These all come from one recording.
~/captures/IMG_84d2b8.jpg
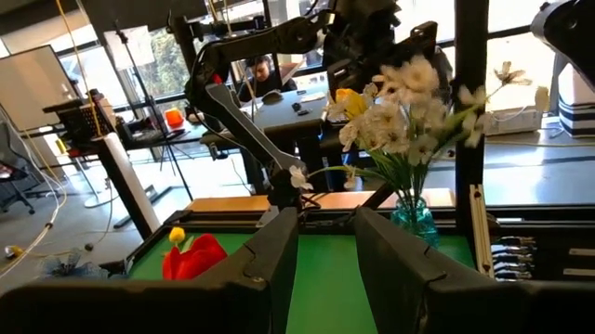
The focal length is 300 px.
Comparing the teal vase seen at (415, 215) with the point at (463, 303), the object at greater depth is the teal vase seen at (415, 215).
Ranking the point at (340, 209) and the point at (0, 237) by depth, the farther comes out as the point at (0, 237).
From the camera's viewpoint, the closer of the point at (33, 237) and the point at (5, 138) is the point at (33, 237).
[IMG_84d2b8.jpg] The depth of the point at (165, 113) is 2.95 metres.
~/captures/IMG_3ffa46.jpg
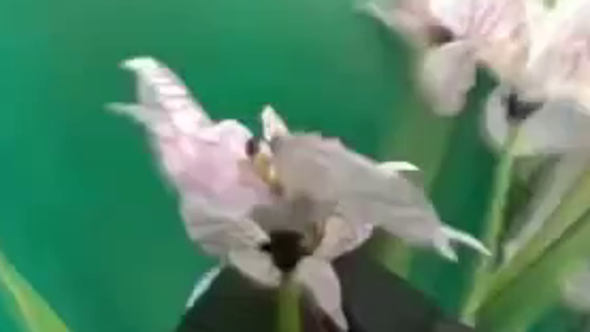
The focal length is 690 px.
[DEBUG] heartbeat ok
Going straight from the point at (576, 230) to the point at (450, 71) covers 0.04 metres.
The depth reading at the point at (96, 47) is 0.14 metres.
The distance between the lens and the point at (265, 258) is 0.09 metres.
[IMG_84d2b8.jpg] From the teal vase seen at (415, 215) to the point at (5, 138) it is 5.59 metres.
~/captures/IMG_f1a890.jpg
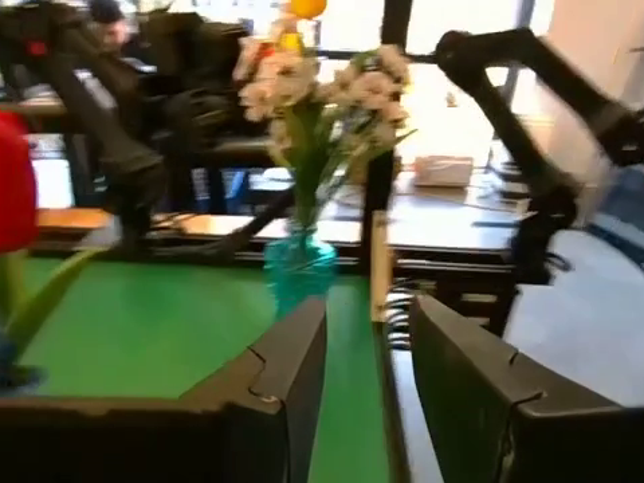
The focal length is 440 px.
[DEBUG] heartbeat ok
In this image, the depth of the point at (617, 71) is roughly 3.01 metres.
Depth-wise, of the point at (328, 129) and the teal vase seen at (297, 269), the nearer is the point at (328, 129).
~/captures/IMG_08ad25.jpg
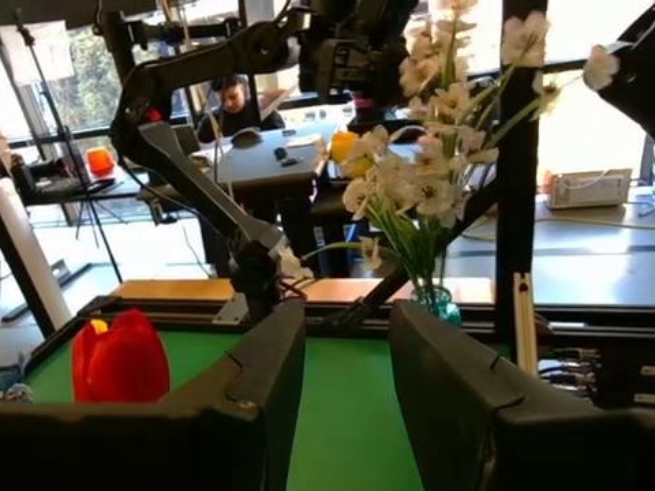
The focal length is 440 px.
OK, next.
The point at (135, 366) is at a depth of 0.14 metres.
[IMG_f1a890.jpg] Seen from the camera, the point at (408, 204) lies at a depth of 3.20 metres.
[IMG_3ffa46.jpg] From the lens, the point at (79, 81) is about 0.14 metres away.
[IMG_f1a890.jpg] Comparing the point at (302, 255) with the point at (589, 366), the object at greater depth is the point at (589, 366).
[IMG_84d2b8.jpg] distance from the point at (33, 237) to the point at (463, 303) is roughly 4.62 metres
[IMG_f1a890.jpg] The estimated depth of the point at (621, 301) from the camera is 2.46 metres.
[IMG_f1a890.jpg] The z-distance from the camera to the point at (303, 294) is 0.57 metres.
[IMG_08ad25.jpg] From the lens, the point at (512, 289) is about 0.58 metres away.
